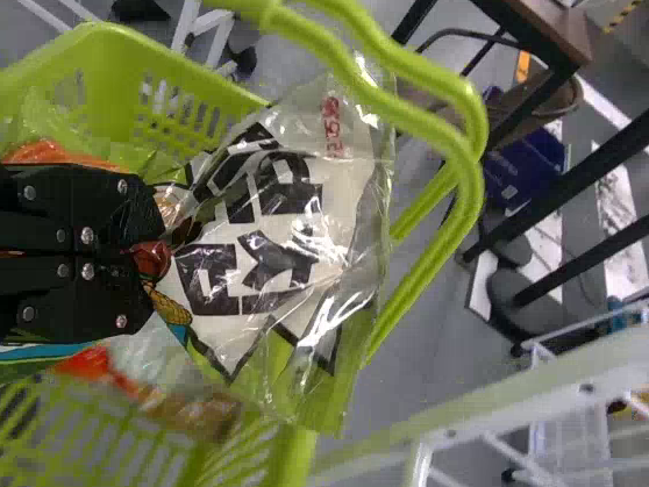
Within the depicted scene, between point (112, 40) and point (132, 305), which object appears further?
point (112, 40)

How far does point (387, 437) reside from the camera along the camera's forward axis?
25.6cm

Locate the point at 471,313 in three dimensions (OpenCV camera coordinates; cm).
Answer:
(58.2, 27.8, 181.6)

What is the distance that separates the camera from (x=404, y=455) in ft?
0.786

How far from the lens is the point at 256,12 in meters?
0.143

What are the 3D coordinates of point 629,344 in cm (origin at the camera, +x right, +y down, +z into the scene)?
(10.4, 3.5, 15.6)

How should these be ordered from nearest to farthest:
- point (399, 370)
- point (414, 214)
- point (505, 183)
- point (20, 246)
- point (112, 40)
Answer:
point (20, 246) → point (414, 214) → point (112, 40) → point (399, 370) → point (505, 183)

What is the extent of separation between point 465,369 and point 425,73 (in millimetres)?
1653

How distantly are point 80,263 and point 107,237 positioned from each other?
14 millimetres

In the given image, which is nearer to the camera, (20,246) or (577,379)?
(20,246)

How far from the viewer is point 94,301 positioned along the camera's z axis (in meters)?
0.134

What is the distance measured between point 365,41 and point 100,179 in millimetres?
99

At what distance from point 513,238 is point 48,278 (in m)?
2.073

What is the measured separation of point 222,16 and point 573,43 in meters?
1.032

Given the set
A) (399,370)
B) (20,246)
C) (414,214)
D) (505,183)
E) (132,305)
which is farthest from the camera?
(505,183)

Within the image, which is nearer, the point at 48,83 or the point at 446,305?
the point at 48,83

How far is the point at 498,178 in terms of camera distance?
216.6 cm

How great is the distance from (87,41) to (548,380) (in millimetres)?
328

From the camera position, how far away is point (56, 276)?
118 millimetres

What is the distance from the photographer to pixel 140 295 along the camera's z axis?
160 mm

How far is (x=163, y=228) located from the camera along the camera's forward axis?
171 mm

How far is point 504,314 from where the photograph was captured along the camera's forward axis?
182.5 centimetres

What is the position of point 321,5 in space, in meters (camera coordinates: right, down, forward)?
(-0.001, -0.083, 0.159)
